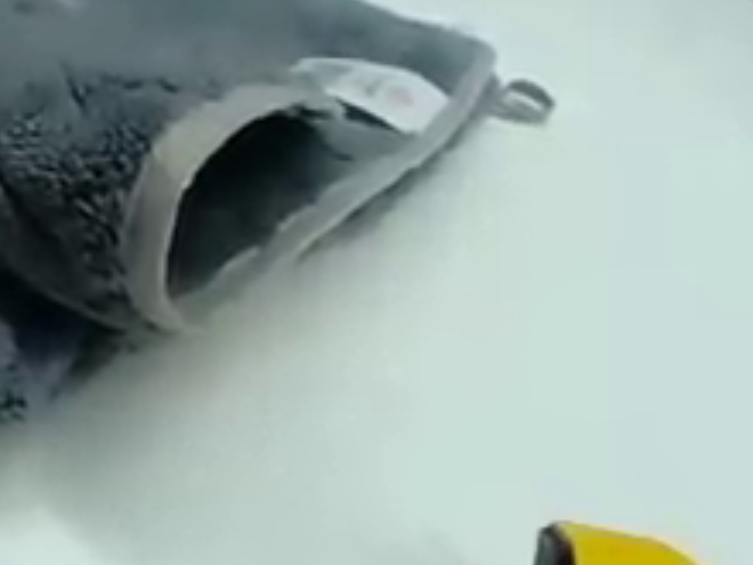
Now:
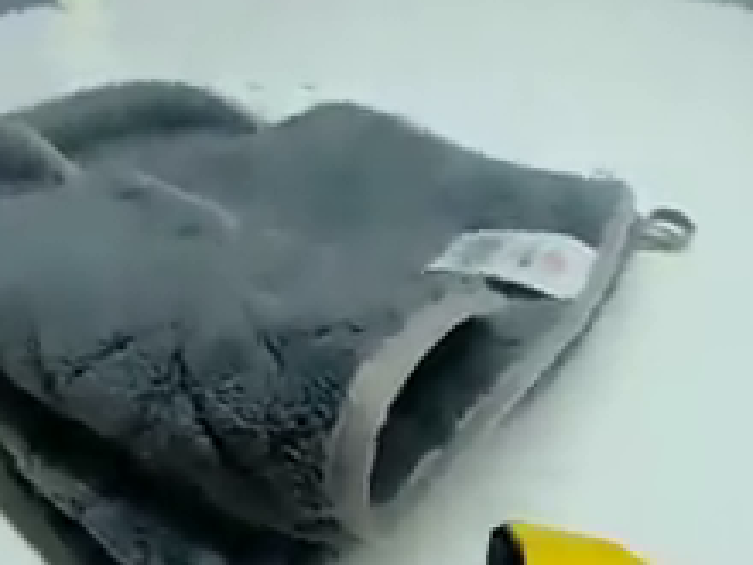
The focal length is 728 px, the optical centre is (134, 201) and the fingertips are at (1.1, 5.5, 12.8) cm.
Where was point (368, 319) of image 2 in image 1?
[186, 81]
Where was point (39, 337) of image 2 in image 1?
out of view
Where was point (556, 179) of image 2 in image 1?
[415, 27]
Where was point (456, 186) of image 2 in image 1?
[314, 16]
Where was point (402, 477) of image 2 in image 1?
[212, 268]
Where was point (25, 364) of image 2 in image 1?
out of view
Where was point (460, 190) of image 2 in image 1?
[317, 20]
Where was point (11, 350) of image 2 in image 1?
out of view
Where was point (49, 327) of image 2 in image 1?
out of view
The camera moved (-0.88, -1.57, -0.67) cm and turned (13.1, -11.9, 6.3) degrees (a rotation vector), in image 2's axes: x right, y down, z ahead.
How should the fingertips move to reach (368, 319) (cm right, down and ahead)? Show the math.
In image 1: (186, 81)
Lens distortion: too large to triangulate
Depth ~ 12.3 cm
Right of the camera ~ 4.1 cm
Down from the camera ~ 2.1 cm
Offset = (right, down, depth) - fingertips = (4.1, 2.1, 12.3) - (1.1, 5.5, 12.8) = (3.0, -3.4, -0.5) cm
Would closing now pinch that exact spot? no
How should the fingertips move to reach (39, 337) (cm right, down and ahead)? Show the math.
In image 1: out of view, so can't triangulate
Depth ~ 16.2 cm
Right of the camera = (x - centre x) * depth / focal length = (39 - 134) * 16.2 / 728 = -2.1 cm
Down from the camera = (y - centre y) * depth / focal length = (337 - 201) * 16.2 / 728 = 3.0 cm
Offset = (right, down, depth) - fingertips = (-2.1, 3.0, 16.2) - (1.1, 5.5, 12.8) = (-3.2, -2.5, 3.4) cm
Would closing now pinch that exact spot? no
